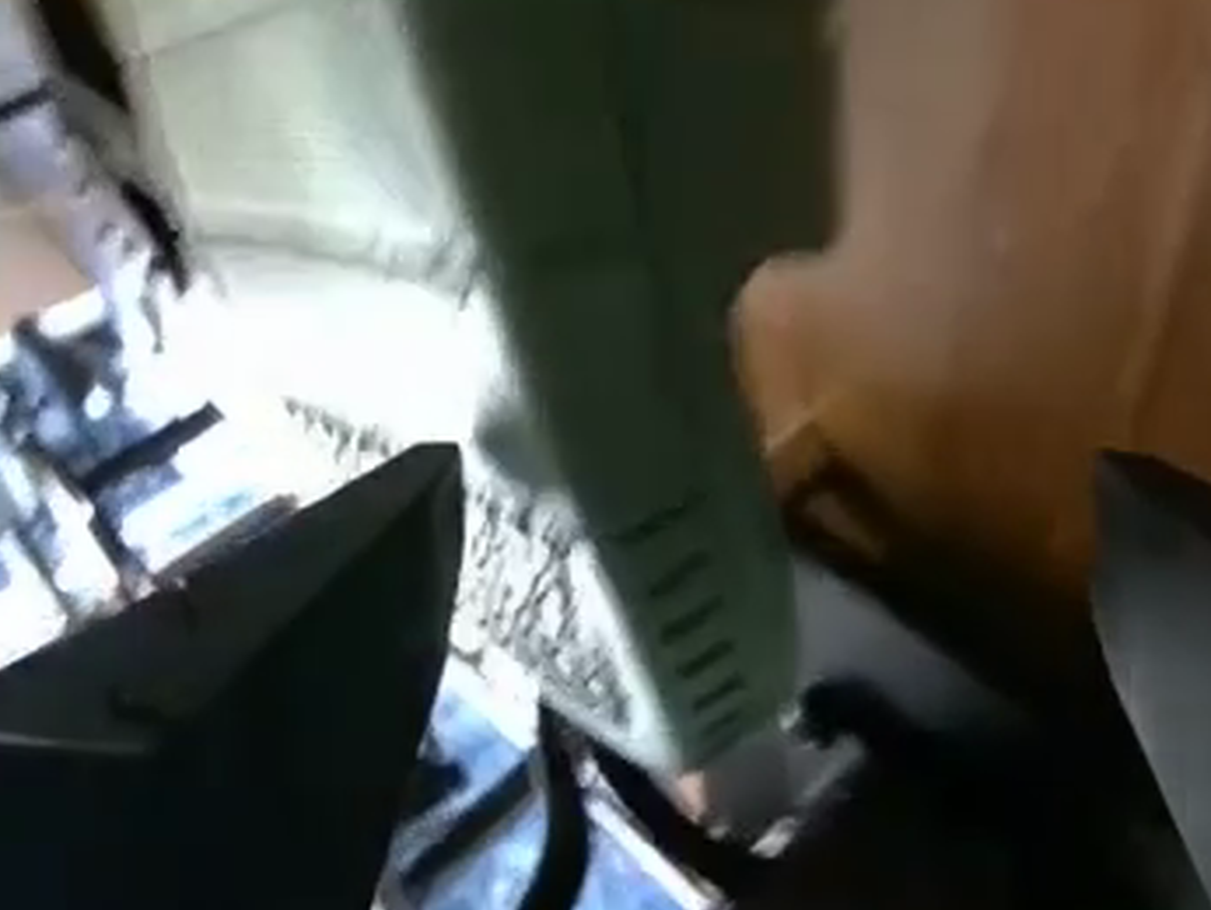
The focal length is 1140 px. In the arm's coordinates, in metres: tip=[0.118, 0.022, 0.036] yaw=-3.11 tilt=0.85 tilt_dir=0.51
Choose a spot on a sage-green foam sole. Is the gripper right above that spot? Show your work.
Sage-green foam sole: pixel (610, 299)
Going straight down, the gripper lands at: (1093, 259)
Offset right in the picture: about -0.016 m
Offset up in the picture: about 0.022 m (as if seen from straight overhead; perspective puts the point's pixel below the landing spot)
Picture right, in the arm's axes = (cos(yaw), sin(yaw)) = (cos(-3.11), sin(-3.11)) = (-1.000, -0.032)
Picture up, in the arm's axes = (-sin(yaw), cos(yaw)) = (0.032, -1.000)
Move = offset right * picture right + offset up * picture up = -0.016 * (-1.000, -0.032) + 0.022 * (0.032, -1.000) = (0.017, -0.021) m
Goal = tip + move = (0.118, 0.022) + (0.017, -0.021) = (0.135, 0.001) m
Distance to move = sqrt(0.017^2 + (-0.021)^2) = 0.027 m
Lined up (within 0.02 m)? 0.027 >= 0.02, so no
